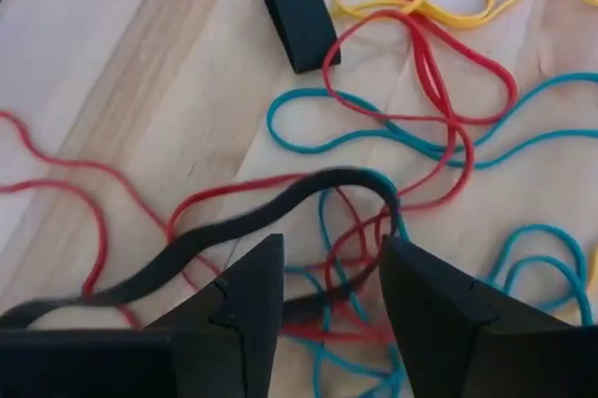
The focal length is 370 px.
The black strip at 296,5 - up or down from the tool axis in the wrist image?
That's a move up.

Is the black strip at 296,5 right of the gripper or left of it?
Going by the photo, left.

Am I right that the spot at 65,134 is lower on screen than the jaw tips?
No.

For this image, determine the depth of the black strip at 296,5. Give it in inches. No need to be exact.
Estimated at 6 inches.

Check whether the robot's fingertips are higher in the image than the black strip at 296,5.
No.

